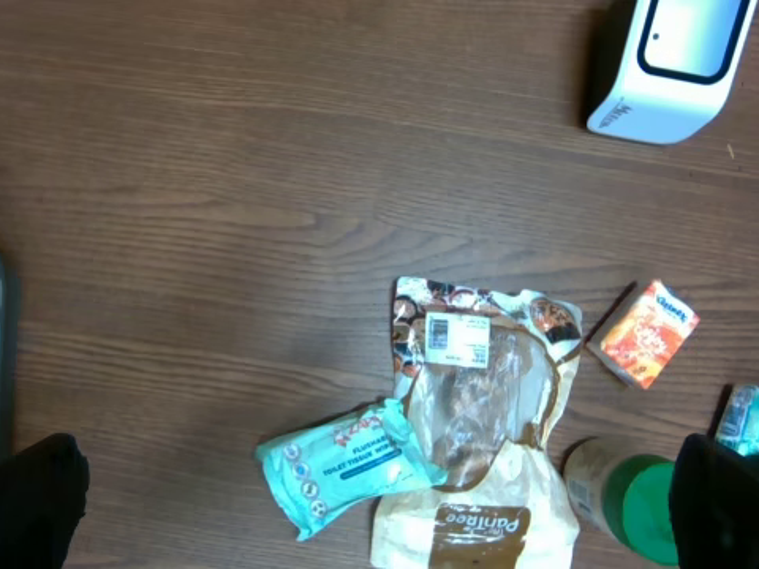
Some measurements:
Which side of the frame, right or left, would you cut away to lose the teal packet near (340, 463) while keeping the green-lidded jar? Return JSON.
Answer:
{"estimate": "left"}
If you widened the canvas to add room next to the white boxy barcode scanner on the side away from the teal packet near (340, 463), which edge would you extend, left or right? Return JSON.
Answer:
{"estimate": "right"}
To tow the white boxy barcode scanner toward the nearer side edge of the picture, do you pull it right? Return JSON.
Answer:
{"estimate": "yes"}
